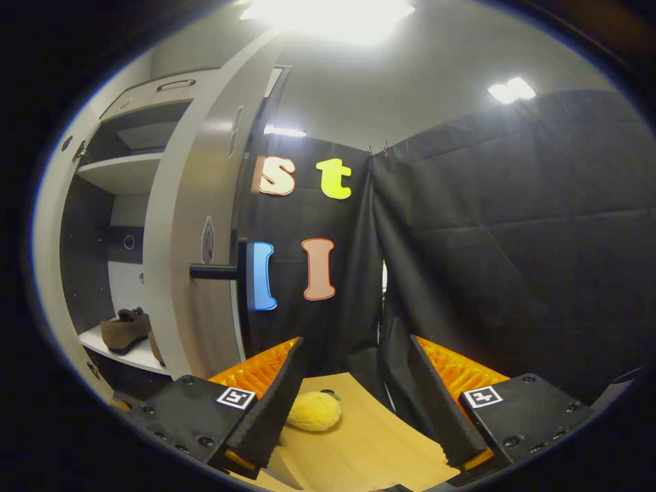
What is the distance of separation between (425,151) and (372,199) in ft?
1.352

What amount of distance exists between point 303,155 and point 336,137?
0.323 meters

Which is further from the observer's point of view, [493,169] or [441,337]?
[441,337]

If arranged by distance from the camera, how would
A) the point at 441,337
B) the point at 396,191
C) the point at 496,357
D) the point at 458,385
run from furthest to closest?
the point at 396,191, the point at 441,337, the point at 496,357, the point at 458,385

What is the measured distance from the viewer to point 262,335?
817mm

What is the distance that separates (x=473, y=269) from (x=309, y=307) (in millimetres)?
705

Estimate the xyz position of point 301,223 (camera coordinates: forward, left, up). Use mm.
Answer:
(958, 118, 111)

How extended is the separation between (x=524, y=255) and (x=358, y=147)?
3.640ft

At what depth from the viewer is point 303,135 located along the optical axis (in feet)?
3.689

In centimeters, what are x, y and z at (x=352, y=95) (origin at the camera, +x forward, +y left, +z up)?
(125.7, -13.0, 127.7)

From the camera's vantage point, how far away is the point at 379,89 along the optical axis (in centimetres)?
127.9

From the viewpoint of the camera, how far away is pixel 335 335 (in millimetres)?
998

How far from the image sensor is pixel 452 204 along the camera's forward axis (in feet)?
2.437

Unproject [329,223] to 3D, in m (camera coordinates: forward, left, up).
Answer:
(1.023, -0.007, 0.119)

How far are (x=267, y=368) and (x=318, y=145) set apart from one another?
119.2 centimetres

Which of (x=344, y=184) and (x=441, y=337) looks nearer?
(x=441, y=337)

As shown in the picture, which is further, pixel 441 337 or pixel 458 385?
pixel 441 337

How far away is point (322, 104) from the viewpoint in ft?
3.920

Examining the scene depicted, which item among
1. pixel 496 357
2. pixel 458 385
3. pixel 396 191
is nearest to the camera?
pixel 458 385

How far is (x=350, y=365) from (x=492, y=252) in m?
0.889

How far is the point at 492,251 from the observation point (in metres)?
0.593

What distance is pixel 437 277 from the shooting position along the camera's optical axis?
2.593ft

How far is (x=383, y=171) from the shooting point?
109.7cm
